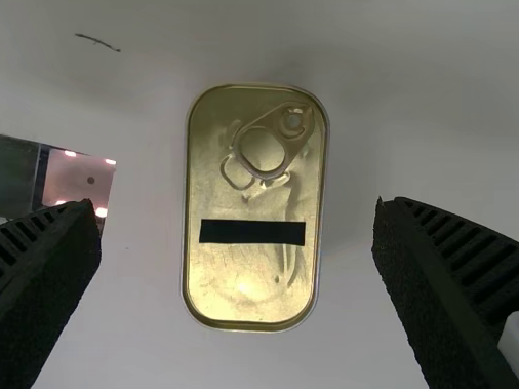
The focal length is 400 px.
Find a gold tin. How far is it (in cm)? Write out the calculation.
Position in the image: (255, 276)
Edge pixels: (250, 330), (259, 85)
Size in pixels = √((259 - 250)² + (330 - 85)²) = 245 px
Physical size ≈ 9.9 cm
Distance from the camera = focal length × physical size / size in pixels = 400 × 9.9 / 245 = 16.2 cm
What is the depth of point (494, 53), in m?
0.205
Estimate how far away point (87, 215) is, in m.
0.108
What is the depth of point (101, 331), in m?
0.216
